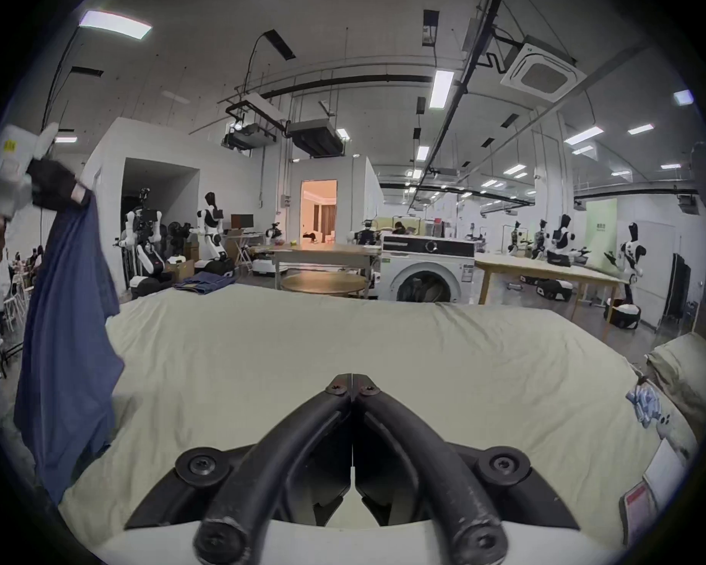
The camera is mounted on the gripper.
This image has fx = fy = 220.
Input: The spot at (206, 224) or the spot at (252, 191), farther from camera?
Output: The spot at (252, 191)
Input: Estimate depth: the spot at (251, 130). A rough figure will do. Say it as you would aloud.
Output: Four hundred seventeen centimetres
Input: The spot at (296, 336) and the spot at (320, 97): how much farther off is the second one? A rough figure will do. Say it as you would aloud.
Output: Four hundred fifty-four centimetres
Input: Tell me the distance between the spot at (251, 130) and the spot at (252, 191). A rough figure will do. Say it as you would aloud.
Output: One hundred eighty-seven centimetres
Input: In three-dimensional space, how far apart are the spot at (296, 336) and the spot at (409, 127)? A rough figure will do. Say it as you would aloud.
Output: Nine hundred twenty-one centimetres
Input: How far is the spot at (478, 216) from where the picture was taken? A rough figure will do. Say it as you would aloud.
Output: Seven hundred fifteen centimetres
